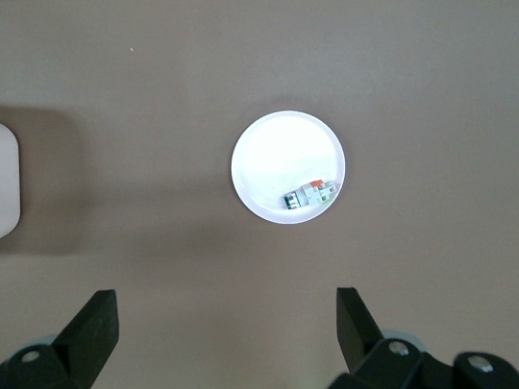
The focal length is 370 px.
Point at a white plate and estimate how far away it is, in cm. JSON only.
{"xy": [275, 153], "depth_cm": 61.6}
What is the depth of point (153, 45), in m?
0.607
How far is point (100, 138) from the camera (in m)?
0.624
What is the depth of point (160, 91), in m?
0.614
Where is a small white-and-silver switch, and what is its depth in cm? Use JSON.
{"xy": [309, 196], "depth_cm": 59.2}
